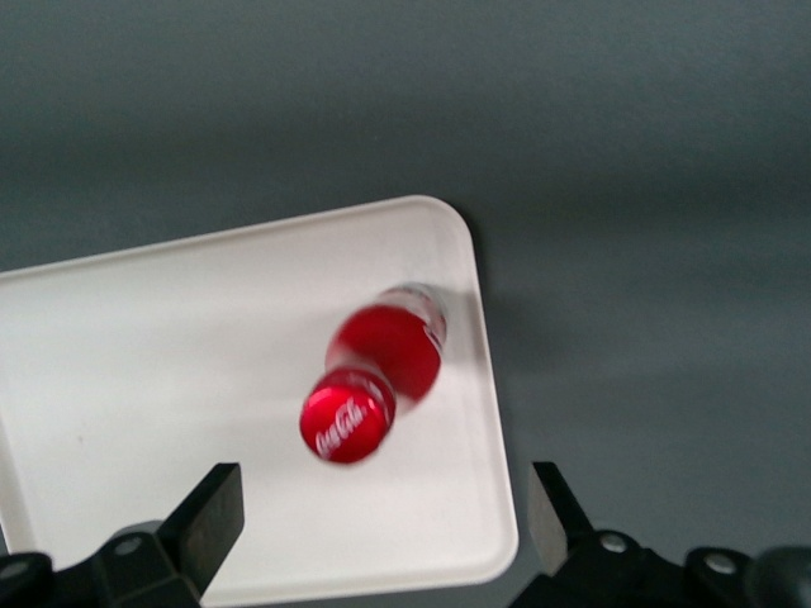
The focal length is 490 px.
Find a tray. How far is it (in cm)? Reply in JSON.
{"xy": [161, 361], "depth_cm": 34.1}
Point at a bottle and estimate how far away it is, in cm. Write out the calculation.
Position in the image: (384, 354)
Edges: (333, 335), (409, 405)
Span in the image = sqrt((409 - 333)**2 + (405 - 335)**2) = 103 px
Physical span ~ 5.0 cm
Depth = focal length * physical span / span in the image = 490 * 5.0 / 103 = 23.8 cm
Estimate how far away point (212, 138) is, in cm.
31.9
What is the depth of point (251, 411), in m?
0.341
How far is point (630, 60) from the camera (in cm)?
29.4
